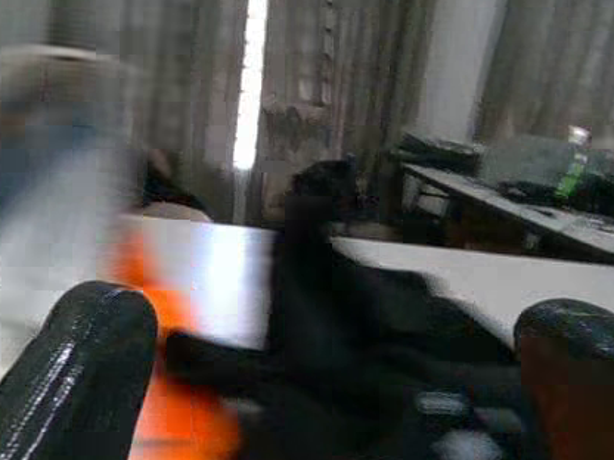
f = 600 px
farthest of the point at column 14, row 450 and the point at column 223, row 398: the point at column 223, row 398
the point at column 14, row 450–the point at column 323, row 266 distance: 0.232 m
camera depth of the point at column 105, row 364: 0.072 m
estimated depth of the point at column 9, row 223: 0.235 m
depth at the point at column 323, row 266: 0.288 m
Euclidean distance the point at column 55, row 375 to the point at column 9, row 223: 0.192 m
the point at column 554, row 420 compared to the point at column 55, row 375, nearer: the point at column 55, row 375
